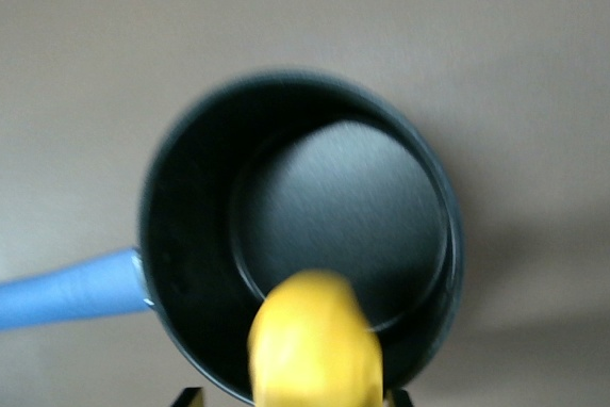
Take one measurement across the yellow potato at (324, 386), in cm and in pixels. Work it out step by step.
Actual size ≈ 5.4 cm
Edge pixels: (252, 386), (381, 386)
Apparent size = 381 - 252 = 129 px
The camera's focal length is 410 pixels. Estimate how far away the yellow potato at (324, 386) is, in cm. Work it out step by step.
Distance = focal length · actual size / apparent size = 410 · 5.4 / 129 = 17.2 cm
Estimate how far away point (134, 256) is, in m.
0.315
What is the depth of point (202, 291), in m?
0.256
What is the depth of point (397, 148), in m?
0.238
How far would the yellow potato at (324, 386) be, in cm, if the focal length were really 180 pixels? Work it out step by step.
Distance = focal length · actual size / apparent size = 180 · 5.4 / 129 = 7.5 cm
